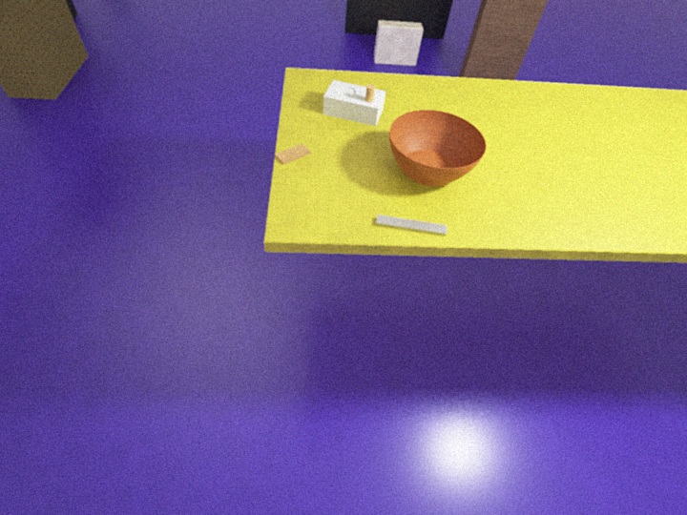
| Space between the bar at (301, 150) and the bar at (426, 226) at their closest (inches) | 8.7 |
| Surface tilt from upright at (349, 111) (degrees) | 0 |
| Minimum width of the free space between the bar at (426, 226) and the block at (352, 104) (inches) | 11.6 |
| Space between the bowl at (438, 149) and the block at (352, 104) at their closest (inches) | 3.3 |
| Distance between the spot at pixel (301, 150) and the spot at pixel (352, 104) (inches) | 6.7 |
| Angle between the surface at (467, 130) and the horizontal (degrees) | 76 |
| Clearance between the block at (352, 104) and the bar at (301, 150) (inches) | 5.1 |
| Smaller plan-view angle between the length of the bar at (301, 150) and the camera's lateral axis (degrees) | 38 |
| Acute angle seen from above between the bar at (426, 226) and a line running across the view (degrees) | 8 |
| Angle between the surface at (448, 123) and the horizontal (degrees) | 73 |
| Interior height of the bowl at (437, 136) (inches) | 3.0 |
